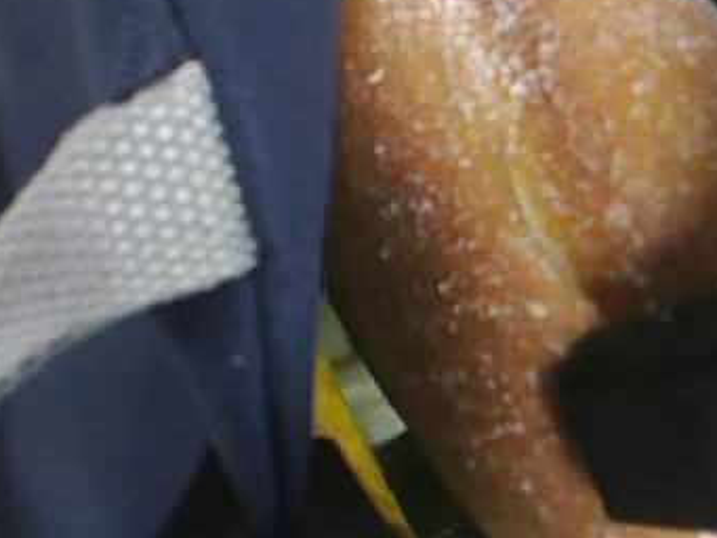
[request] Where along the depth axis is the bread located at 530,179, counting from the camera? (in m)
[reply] The bread located at 530,179 sits about 0.116m away.
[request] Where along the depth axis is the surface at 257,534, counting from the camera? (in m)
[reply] The surface at 257,534 sits about 0.098m away.
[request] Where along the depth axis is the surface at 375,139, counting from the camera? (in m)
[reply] The surface at 375,139 sits about 0.114m away.
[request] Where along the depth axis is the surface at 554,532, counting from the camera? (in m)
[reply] The surface at 554,532 sits about 0.122m away.
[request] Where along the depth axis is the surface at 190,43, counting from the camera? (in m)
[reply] The surface at 190,43 sits about 0.091m away.
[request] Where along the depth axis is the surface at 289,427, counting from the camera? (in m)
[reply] The surface at 289,427 sits about 0.100m away.
